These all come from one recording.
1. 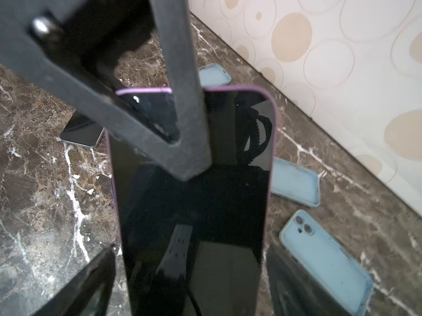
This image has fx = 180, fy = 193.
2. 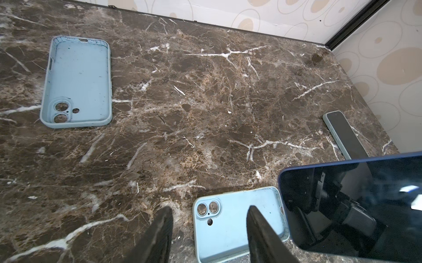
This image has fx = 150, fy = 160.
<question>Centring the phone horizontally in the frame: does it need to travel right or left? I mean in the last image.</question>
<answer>left</answer>
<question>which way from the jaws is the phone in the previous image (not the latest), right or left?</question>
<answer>left</answer>
